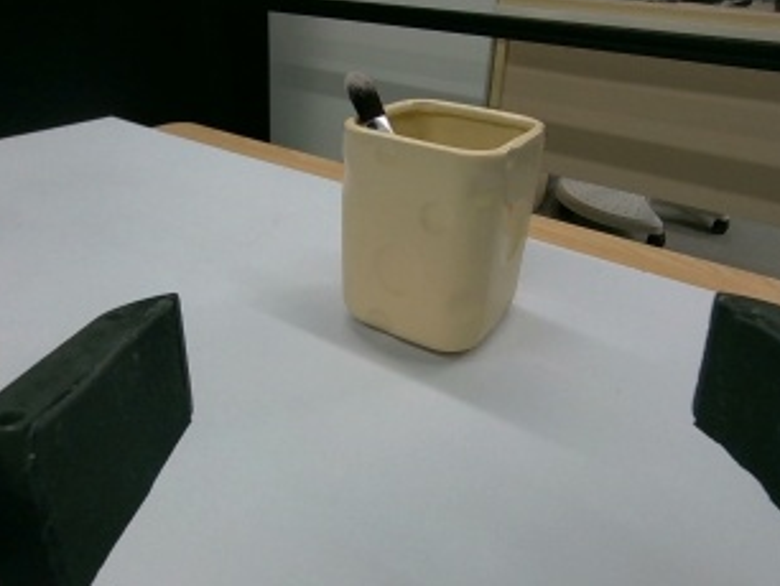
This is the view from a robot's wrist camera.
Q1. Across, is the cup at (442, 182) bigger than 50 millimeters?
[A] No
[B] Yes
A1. [B]

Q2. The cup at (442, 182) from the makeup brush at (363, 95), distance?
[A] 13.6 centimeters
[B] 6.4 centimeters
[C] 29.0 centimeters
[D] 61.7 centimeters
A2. [B]

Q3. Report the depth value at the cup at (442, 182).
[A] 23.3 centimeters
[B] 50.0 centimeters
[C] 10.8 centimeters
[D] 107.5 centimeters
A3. [A]

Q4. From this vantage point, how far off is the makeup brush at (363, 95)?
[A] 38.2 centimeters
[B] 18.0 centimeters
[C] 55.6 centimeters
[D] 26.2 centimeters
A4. [D]

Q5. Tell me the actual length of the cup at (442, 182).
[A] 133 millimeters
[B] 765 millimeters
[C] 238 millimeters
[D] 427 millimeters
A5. [A]

